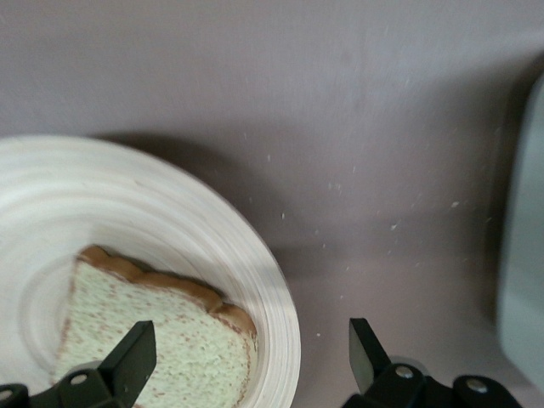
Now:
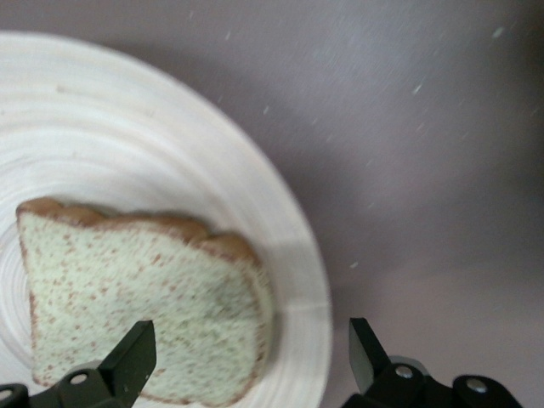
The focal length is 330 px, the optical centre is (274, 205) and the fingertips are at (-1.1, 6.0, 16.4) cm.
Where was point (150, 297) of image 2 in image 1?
[167, 341]
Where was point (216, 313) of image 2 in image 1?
[217, 363]
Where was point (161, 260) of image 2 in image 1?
[184, 318]
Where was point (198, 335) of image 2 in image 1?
[198, 375]
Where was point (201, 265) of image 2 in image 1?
[214, 329]
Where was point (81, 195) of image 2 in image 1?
[125, 250]
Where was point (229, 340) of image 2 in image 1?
[222, 383]
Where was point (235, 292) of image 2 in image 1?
[235, 353]
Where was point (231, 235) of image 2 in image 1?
[239, 308]
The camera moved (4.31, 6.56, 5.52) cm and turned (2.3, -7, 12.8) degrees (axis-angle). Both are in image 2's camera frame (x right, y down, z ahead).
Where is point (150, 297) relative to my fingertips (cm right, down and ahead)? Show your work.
In image 1: (167, 341)
Lens distortion: small
Without the rotation = (167, 341) rotated by (-2.3, 7, -12.8) degrees = (242, 369)
Disparity in x = 242 - 150 = 92 px
Pixels from centre = 242 - 274 = -32 px
Depth = (focal length * move right - pixels from centre * move ahead) / disparity = (330 * 4.31 - (-32) * 5.52) / 92 = (1422.3 - (-176.64)) / 92 = 1598.94 / 92 = 17.4 cm
Right of the camera = (x - centre x) * depth / focal length = (150 - 274) * 17.4 / 330 = -6.5 cm
Down from the camera = (y - centre y) * depth / focal length = (297 - 205) * 17.4 / 330 = 4.9 cm
From the fingertips = (right, down, depth) - fingertips = (-6.5, 4.9, 17.4) - (-1.1, 6.0, 16.4) = (-5.4, -1.1, 1.0) cm
Between the fingers? no
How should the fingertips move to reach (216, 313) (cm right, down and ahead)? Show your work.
In image 1: (217, 363)
Lens distortion: small
Without the rotation = (217, 363) rotated by (-2.3, 7, -12.8) degrees = (295, 383)
Disparity in x = 295 - 216 = 79 px
Pixels from centre = 295 - 274 = 21 px
Depth = (focal length * move right - pixels from centre * move ahead) / disparity = (330 * 4.31 - 21 * 5.52) / 79 = (1422.3 - 115.92) / 79 = 1306.38 / 79 = 16.5 cm
Right of the camera = (x - centre x) * depth / focal length = (216 - 274) * 16.5 / 330 = -2.9 cm
Down from the camera = (y - centre y) * depth / focal length = (313 - 205) * 16.5 / 330 = 5.4 cm
From the fingertips = (right, down, depth) - fingertips = (-2.9, 5.4, 16.5) - (-1.1, 6.0, 16.4) = (-1.8, -0.6, 0.1) cm
Between the fingers? yes
